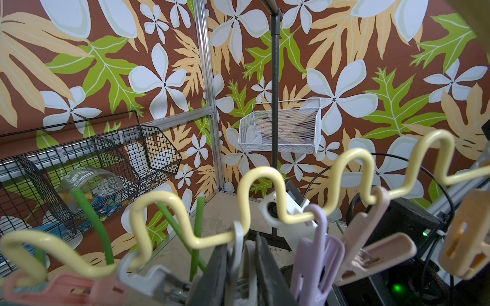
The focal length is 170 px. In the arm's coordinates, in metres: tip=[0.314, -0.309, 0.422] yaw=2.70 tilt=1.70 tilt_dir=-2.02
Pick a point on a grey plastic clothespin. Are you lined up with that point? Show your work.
Grey plastic clothespin: pixel (154, 288)
Where the gripper would land, going straight down: (243, 247)
Error right in the image ~ -0.048 m
Error up in the image ~ -0.011 m
Image right, in the arm's axes = (cos(yaw), sin(yaw)) = (cos(2.70), sin(2.70)) = (-0.904, 0.427)
Image up, in the arm's axes = (-sin(yaw), cos(yaw)) = (-0.427, -0.904)
Move = error right * image right + error up * image up = -0.048 * (-0.904, 0.427) + (-0.011) * (-0.427, -0.904) = (0.048, -0.011) m
Goal = tip + move = (0.314, -0.309) + (0.048, -0.011) = (0.362, -0.320) m
Length of the move = sqrt(0.048**2 + (-0.011)**2) = 0.049 m
Lined up (within 0.02 m)? 0.049 >= 0.02, so no
